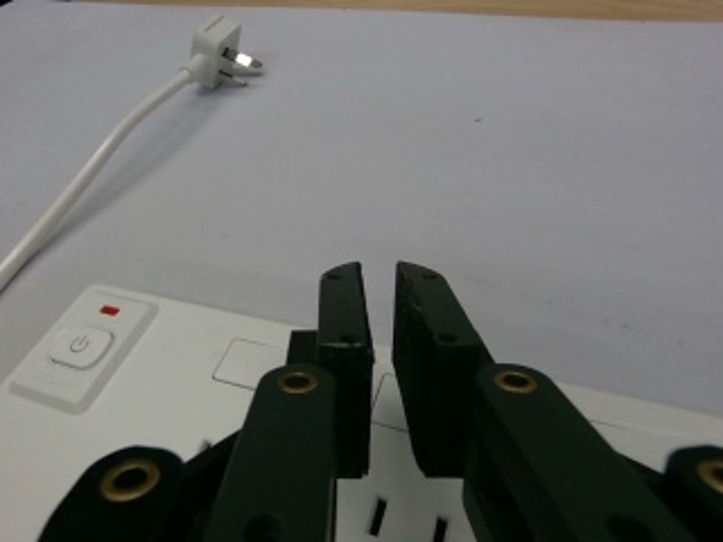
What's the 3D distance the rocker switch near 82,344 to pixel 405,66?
About 23.5 centimeters.

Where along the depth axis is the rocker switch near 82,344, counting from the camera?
About 13.8 centimeters from the camera.

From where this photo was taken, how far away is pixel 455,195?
Somewhere near 20.6 centimeters.

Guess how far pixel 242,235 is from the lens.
The camera is 20.3 centimeters from pixel 242,235.

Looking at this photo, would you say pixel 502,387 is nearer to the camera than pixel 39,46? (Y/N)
Y.

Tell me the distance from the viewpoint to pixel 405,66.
Around 29.2 centimeters.

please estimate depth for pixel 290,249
19.4 centimeters from the camera.

